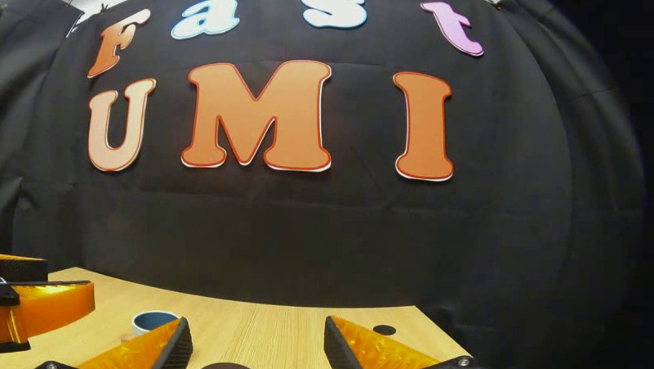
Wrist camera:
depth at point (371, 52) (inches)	23
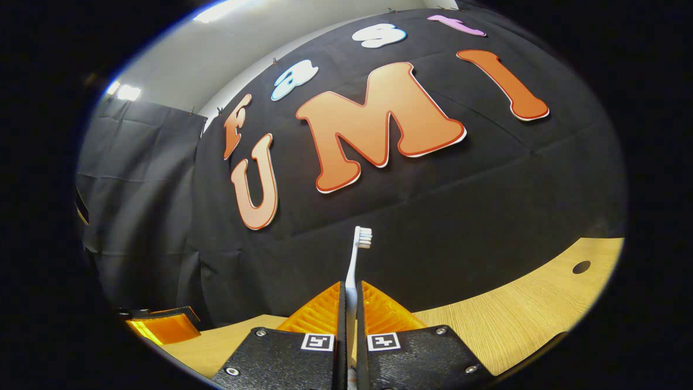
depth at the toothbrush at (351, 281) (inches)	5
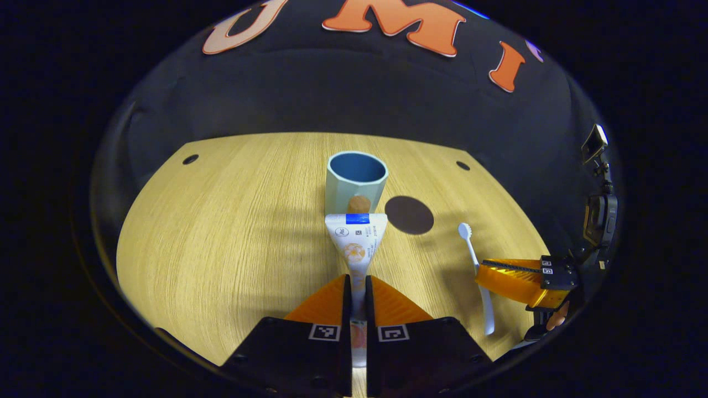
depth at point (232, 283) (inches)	7
